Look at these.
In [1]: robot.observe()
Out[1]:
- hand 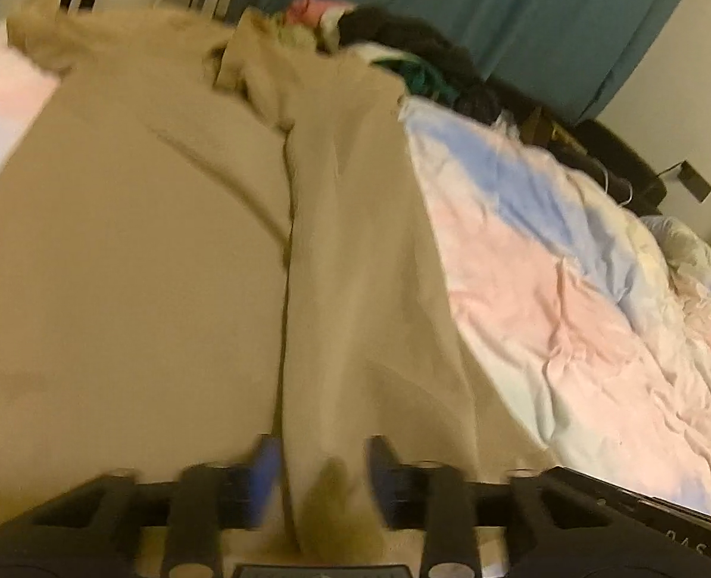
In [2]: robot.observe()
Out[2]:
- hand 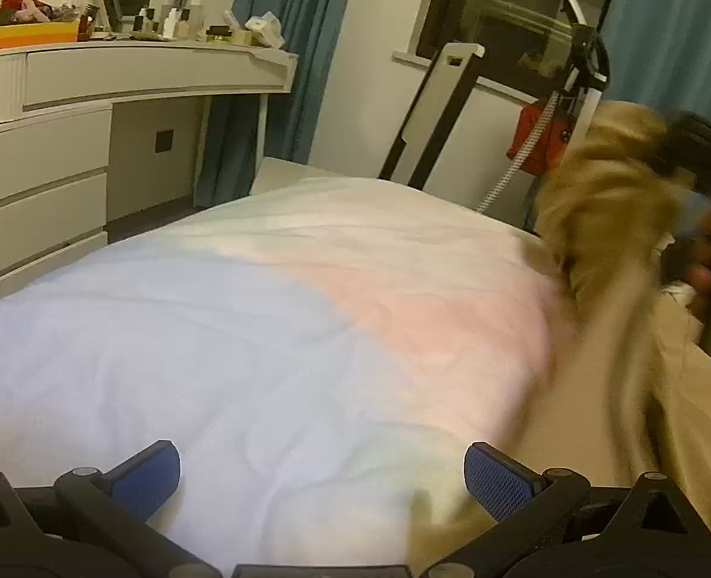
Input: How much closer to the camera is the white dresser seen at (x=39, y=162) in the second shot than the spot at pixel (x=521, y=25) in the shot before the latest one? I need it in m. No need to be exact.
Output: 0.7 meters.
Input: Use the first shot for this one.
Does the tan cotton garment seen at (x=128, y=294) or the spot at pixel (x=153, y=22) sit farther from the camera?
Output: The spot at pixel (x=153, y=22).
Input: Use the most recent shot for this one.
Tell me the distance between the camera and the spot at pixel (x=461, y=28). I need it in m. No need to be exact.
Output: 1.5 meters.
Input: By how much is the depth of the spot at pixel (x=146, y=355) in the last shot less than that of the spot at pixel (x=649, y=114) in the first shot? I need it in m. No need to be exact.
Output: 1.3 meters.
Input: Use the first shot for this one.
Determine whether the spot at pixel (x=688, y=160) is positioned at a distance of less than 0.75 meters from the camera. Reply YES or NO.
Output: NO.
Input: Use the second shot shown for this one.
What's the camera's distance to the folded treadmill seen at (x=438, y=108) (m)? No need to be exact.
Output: 1.1 meters.
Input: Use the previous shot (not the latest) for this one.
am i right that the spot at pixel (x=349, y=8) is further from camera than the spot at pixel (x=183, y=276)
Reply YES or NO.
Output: YES.
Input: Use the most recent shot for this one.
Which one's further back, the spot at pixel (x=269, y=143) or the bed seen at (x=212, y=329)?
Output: The spot at pixel (x=269, y=143).
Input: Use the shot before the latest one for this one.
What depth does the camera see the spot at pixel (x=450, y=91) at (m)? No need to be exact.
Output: 1.3 meters.
